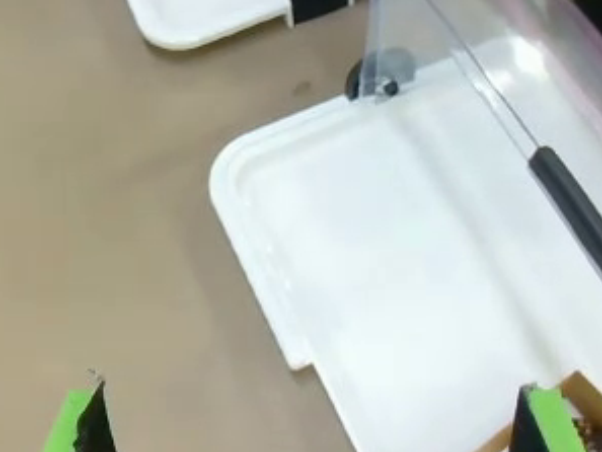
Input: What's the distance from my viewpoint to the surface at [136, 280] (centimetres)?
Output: The surface at [136, 280] appears at a camera distance of 52.8 cm.
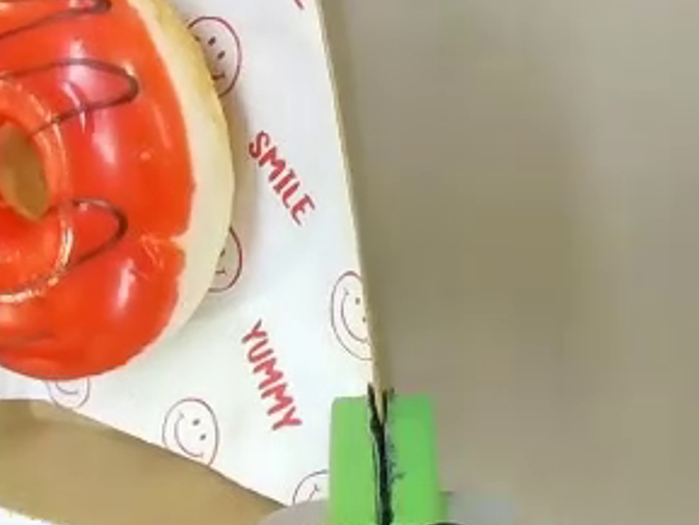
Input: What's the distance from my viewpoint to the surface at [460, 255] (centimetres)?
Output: The surface at [460, 255] appears at a camera distance of 42.3 cm.
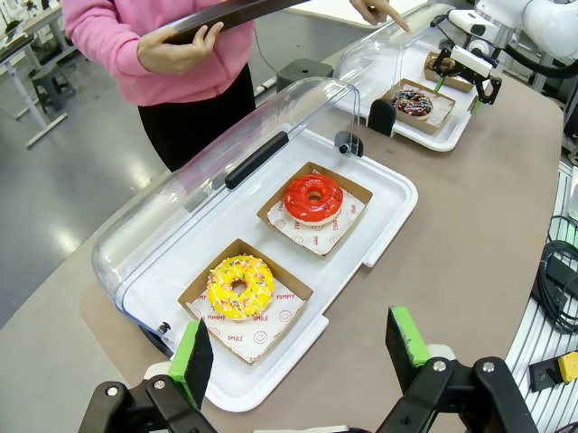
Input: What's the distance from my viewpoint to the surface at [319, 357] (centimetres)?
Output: The surface at [319, 357] appears at a camera distance of 40.8 cm.
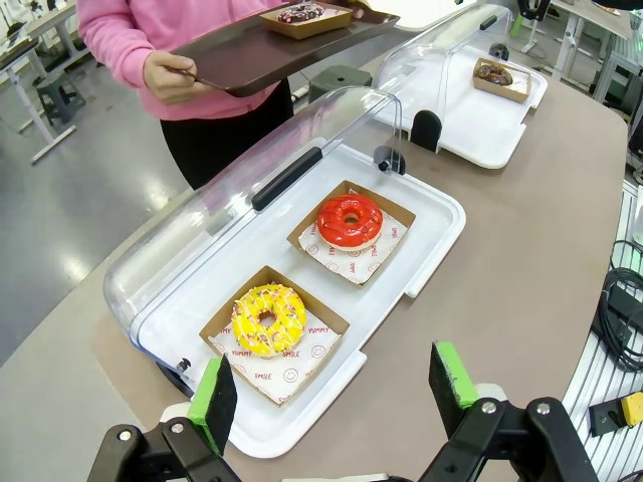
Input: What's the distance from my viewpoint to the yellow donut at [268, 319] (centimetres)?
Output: The yellow donut at [268, 319] appears at a camera distance of 44.4 cm.
